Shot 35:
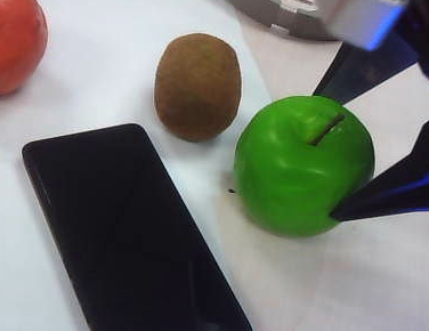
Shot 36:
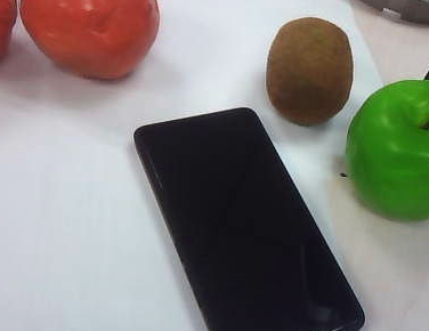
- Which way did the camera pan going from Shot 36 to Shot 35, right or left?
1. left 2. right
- 2. right
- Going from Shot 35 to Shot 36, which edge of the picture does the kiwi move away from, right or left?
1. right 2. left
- 2. left
